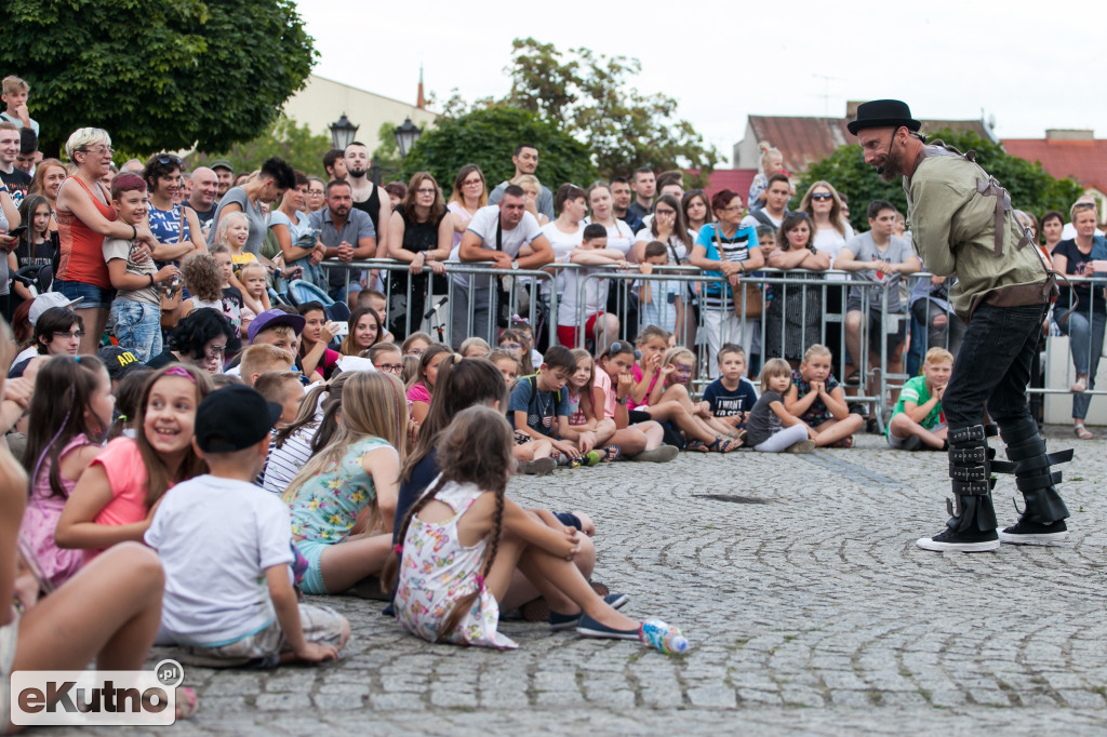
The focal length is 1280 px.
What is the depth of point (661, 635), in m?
4.539
